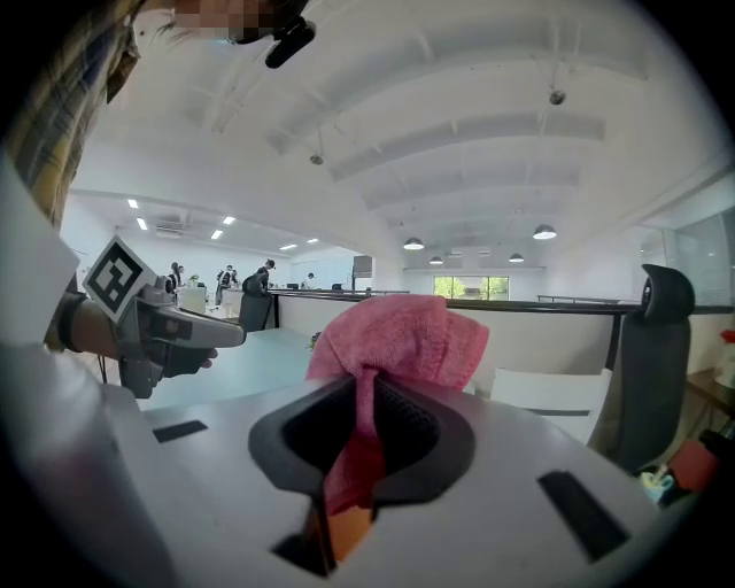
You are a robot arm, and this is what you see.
(1) What is the distance between the camera and the spot at 374,389?
[1] 0.10 m [2] 0.17 m [3] 0.05 m
Solution: [1] 0.10 m
(2) Determine the additional camera distance of the spot at 236,247 over the cloth @ 396,340.
[1] 7.82 m [2] 12.31 m [3] 4.97 m
Solution: [3] 4.97 m
(3) Camera-to-spot at 386,254 range?
[1] 6.32 m [2] 13.44 m
Solution: [1] 6.32 m
(4) Which of these two is further from the camera: the spot at 487,219, the spot at 409,146?
[1] the spot at 487,219 [2] the spot at 409,146
Solution: [1] the spot at 487,219
